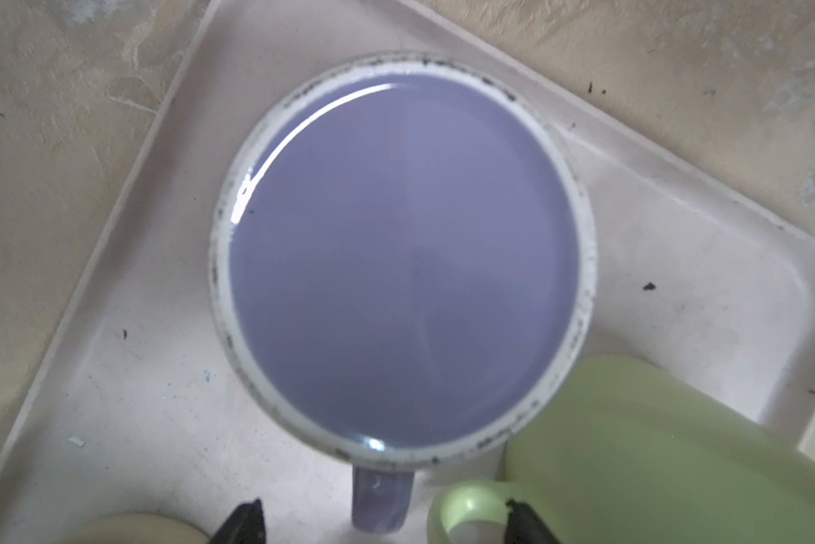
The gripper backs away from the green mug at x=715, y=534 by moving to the left.
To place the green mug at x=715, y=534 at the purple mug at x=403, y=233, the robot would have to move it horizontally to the left in the image.
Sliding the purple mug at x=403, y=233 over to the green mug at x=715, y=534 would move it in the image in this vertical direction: down.
